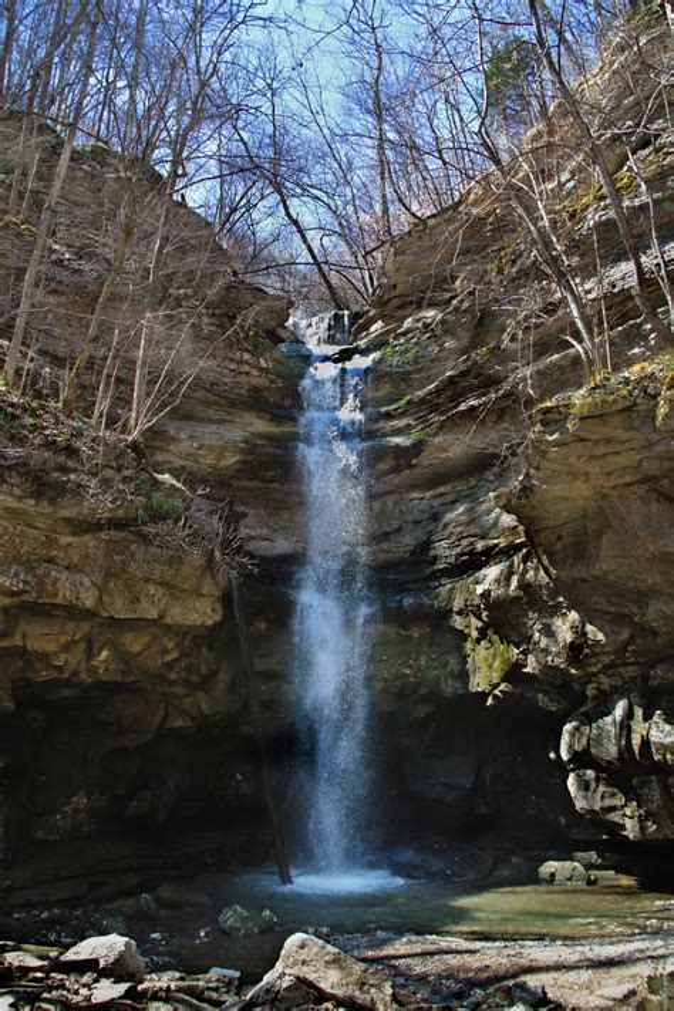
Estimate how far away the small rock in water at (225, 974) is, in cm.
752.7
